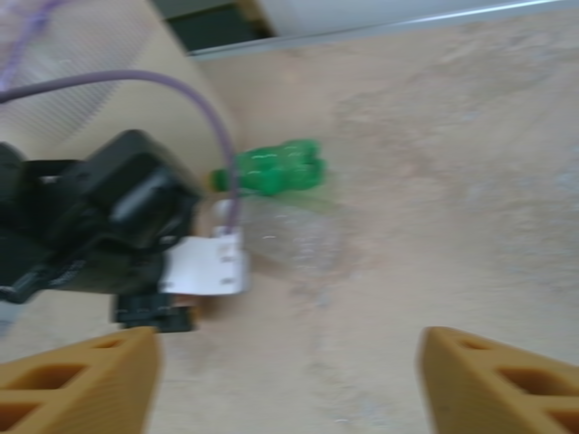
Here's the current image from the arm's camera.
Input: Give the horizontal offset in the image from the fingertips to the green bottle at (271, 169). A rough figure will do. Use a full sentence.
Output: The left/right gap between the gripper fingers and the green bottle at (271, 169) measures 1 in left.
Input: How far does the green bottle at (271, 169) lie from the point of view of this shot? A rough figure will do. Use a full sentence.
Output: The green bottle at (271, 169) sits 17 in from the camera.
